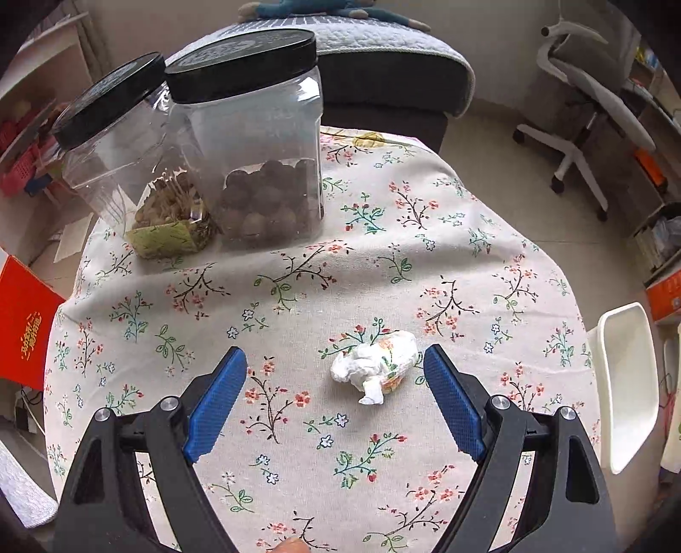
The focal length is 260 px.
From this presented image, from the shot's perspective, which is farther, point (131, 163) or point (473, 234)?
point (473, 234)

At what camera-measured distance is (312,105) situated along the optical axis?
125mm

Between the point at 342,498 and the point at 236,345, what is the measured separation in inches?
5.22

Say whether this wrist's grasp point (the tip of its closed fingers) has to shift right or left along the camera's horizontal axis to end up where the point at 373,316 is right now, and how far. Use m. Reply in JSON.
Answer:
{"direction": "right", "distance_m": 0.028}

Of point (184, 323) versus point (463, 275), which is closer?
point (184, 323)

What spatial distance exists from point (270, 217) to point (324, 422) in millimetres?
156

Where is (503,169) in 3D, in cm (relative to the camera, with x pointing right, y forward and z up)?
(57.8, 70.9, 38.5)

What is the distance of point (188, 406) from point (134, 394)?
0.148 meters

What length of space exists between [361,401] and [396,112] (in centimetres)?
46.3

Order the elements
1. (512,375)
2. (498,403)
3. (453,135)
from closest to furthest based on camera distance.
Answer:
1. (498,403)
2. (512,375)
3. (453,135)

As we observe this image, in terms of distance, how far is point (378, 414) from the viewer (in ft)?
0.522

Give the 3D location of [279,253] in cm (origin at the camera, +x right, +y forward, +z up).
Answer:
(-4.3, 19.7, 2.1)

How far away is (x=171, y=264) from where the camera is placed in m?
0.203

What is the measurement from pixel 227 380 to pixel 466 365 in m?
0.165

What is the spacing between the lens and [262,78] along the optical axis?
0.094 metres

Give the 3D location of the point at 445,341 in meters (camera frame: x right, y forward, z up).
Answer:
(0.084, 0.183, -0.045)

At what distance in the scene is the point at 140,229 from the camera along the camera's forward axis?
17.3cm

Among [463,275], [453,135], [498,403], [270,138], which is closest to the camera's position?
[498,403]

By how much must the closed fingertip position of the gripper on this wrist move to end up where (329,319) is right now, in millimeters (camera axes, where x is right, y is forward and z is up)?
(-4, 60, 8)

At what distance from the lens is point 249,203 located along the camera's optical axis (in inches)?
7.09

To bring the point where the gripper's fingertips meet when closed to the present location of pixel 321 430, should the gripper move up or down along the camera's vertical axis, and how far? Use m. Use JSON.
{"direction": "down", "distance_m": 0.063}

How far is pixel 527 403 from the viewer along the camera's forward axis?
157 mm

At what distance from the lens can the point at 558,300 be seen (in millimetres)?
200

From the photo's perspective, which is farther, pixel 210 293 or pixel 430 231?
pixel 430 231

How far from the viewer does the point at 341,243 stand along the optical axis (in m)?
0.207

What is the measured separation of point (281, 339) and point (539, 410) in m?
0.224

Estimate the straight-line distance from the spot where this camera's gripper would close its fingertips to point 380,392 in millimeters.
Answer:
42
